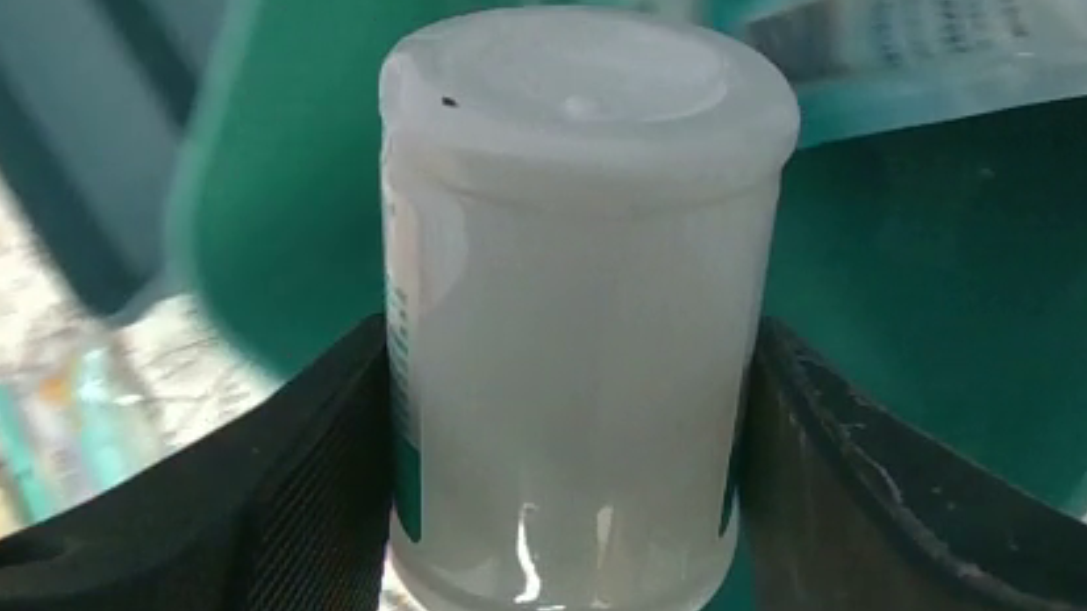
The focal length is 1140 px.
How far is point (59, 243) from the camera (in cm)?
38.6
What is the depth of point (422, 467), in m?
0.124
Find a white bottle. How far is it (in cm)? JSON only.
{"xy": [593, 125], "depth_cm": 10.6}
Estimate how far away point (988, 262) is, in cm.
26.5
